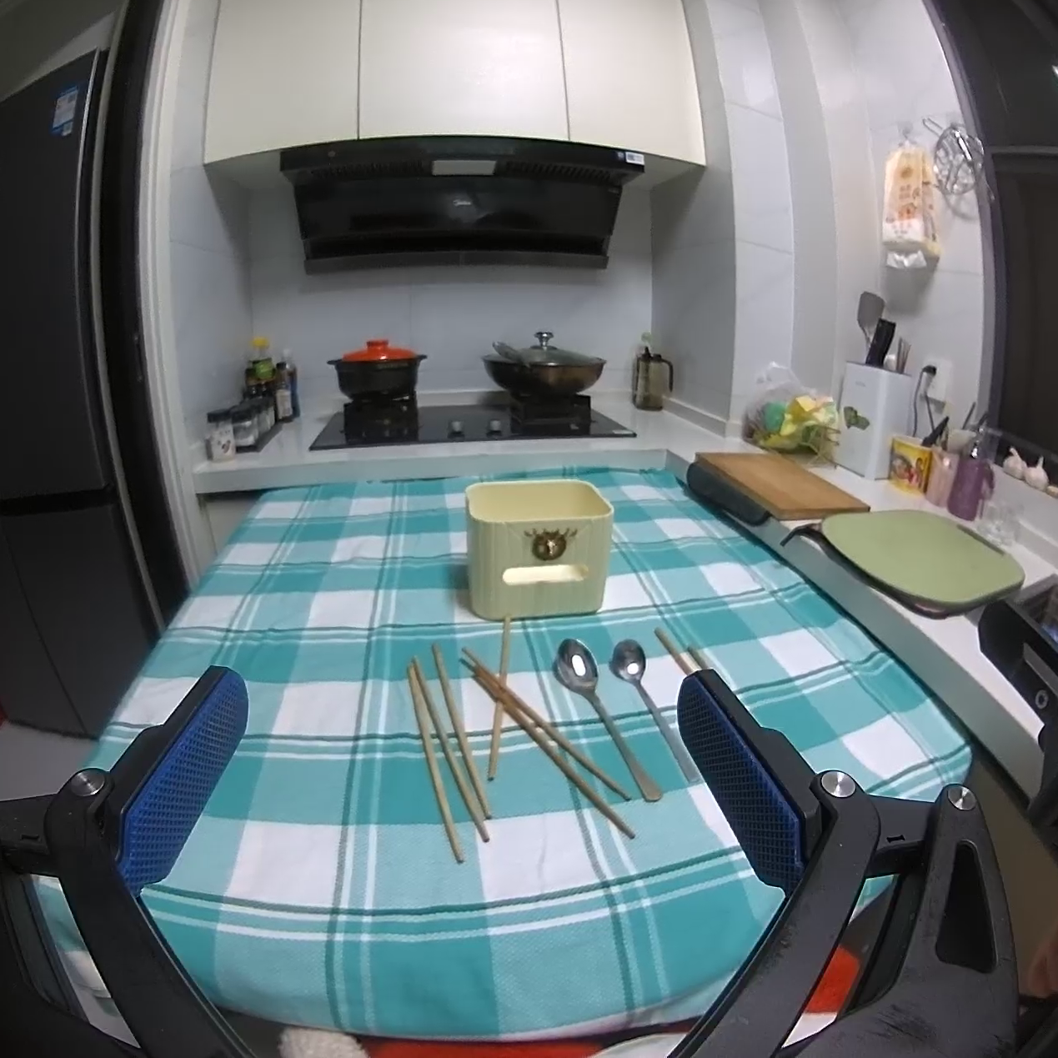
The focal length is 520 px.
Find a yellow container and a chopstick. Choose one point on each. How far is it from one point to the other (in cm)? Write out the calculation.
Yellow container: at (539, 540), depth ~ 54.9 cm
Chopstick: at (456, 721), depth ~ 43.6 cm
Gap in the image plane ~ 18.2 cm
Depth gap = 54.9 - 43.6 = 11.3 cm
Distance = sqrt(gap in the image plane**2 + depth gap**2) = sqrt(18.2**2 + 11.3**2) = 21.4 cm
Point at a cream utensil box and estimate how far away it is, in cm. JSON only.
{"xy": [878, 397], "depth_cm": 80.6}
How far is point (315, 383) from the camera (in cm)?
150.1
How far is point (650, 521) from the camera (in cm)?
83.4
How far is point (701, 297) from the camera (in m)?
1.180
